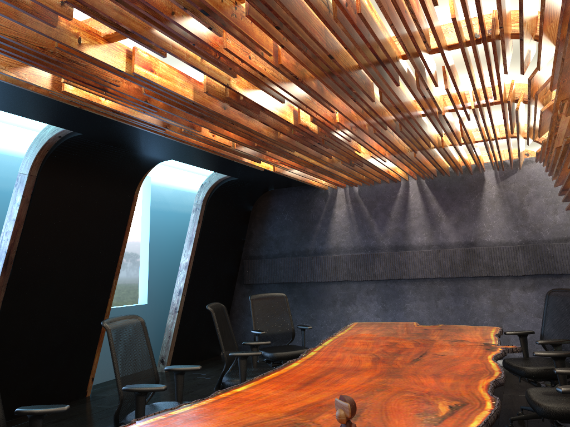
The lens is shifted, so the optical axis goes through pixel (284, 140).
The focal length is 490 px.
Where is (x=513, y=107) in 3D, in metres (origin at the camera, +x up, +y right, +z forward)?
(0.33, 2.30, 4.92)

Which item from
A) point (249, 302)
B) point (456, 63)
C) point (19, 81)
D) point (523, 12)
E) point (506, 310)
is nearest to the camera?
point (523, 12)

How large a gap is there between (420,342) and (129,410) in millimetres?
2551

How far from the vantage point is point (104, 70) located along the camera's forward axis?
11.7ft

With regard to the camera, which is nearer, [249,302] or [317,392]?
[317,392]

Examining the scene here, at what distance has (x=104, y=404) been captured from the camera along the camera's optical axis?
6025mm

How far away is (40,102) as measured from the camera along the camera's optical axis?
4317mm

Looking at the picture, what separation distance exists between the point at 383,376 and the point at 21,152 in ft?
18.6

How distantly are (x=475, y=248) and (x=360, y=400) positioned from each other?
581cm

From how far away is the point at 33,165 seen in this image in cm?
542

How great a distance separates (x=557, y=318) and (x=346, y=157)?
2.87m

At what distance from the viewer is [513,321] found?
24.2 ft

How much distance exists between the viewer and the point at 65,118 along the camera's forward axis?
477cm

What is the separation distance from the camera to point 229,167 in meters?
7.26

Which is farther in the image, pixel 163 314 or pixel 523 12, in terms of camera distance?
pixel 163 314

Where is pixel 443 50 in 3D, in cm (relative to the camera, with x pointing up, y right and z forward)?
(61, 109, 335)

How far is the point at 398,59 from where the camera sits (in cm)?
366

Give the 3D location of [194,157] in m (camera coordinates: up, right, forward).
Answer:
(-0.22, -1.21, 6.55)

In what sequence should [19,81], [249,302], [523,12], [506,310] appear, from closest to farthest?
[523,12] → [19,81] → [506,310] → [249,302]

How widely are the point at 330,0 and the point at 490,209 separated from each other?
6025 millimetres

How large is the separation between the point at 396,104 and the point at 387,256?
460cm

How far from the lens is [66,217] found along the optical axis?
5.86 meters

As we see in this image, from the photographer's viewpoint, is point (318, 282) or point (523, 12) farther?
point (318, 282)
